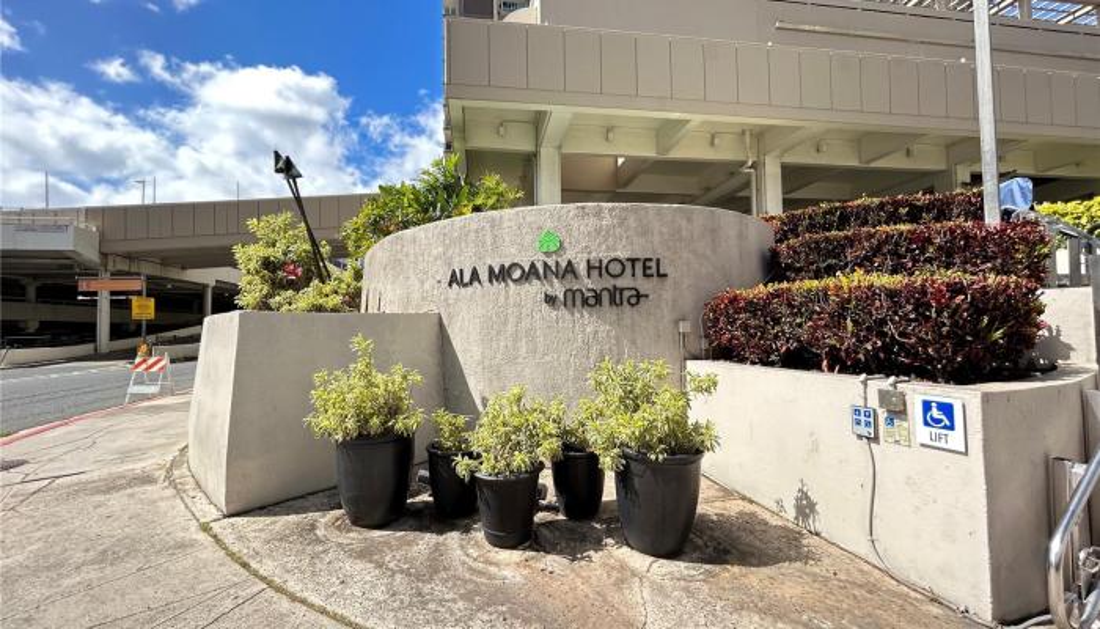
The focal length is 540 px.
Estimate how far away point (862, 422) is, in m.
3.842
